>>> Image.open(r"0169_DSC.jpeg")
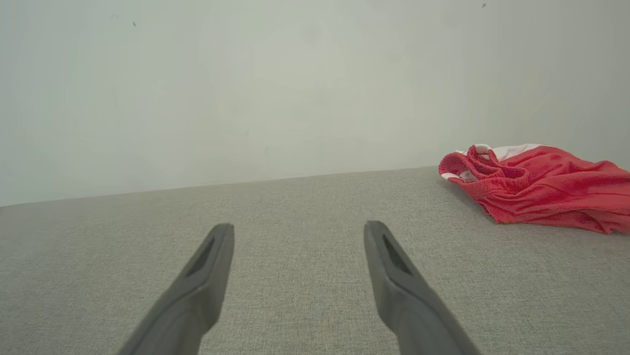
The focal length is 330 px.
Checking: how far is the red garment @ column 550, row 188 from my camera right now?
28.6 cm

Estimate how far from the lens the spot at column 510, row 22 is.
54.5 cm

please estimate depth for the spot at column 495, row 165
36.0 cm

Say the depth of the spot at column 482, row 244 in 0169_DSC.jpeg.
28.2 cm

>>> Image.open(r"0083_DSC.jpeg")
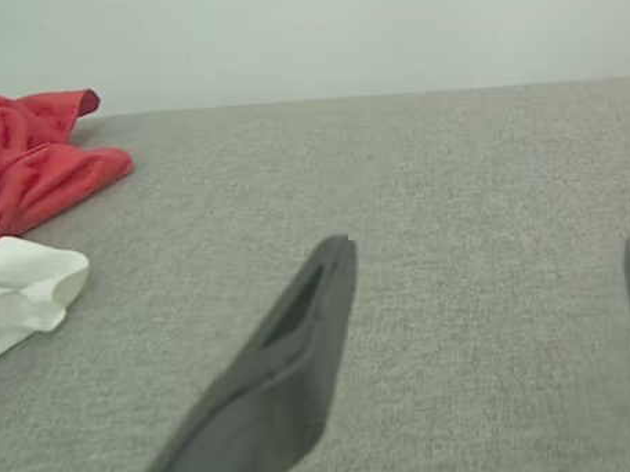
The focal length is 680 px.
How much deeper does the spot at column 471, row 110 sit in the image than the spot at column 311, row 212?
6.2 cm

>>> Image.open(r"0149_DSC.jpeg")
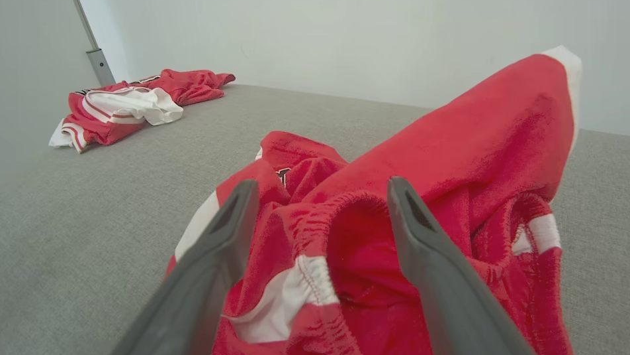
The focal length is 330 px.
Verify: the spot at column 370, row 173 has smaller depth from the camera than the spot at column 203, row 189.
yep

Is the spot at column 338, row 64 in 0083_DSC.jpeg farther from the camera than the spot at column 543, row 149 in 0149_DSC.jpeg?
yep

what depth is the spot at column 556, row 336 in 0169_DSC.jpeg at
18.9 cm

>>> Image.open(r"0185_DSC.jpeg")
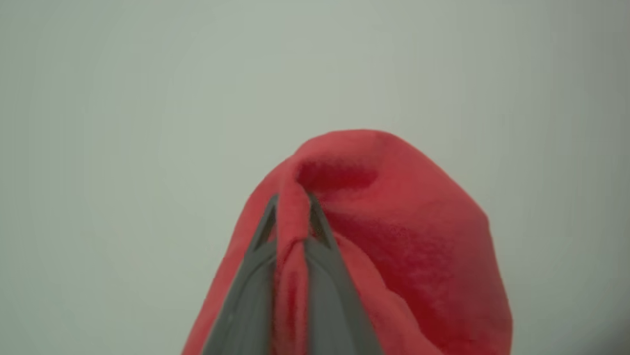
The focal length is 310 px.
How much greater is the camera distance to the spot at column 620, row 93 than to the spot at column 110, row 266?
24.8 cm

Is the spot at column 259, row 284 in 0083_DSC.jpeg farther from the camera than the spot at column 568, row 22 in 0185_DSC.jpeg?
nope

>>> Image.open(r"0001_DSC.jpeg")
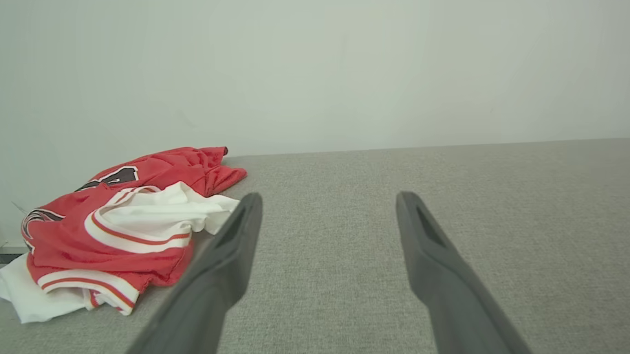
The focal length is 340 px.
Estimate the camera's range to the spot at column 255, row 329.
23.1 cm

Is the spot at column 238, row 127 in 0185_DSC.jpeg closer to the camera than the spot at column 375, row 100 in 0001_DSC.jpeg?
yep

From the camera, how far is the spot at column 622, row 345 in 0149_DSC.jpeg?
14.5 cm

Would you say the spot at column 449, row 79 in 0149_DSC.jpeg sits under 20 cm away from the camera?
nope

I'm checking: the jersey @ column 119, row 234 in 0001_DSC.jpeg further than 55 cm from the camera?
nope

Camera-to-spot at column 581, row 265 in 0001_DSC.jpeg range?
24.2 cm

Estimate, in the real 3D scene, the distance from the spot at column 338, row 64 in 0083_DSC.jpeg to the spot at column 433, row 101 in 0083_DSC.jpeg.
20.2 cm

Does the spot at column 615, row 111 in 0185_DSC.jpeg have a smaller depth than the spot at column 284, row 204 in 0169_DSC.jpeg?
nope

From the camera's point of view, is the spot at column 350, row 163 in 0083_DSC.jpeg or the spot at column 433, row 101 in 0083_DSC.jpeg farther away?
the spot at column 433, row 101 in 0083_DSC.jpeg

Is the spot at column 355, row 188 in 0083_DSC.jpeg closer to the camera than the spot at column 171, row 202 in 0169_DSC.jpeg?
yep

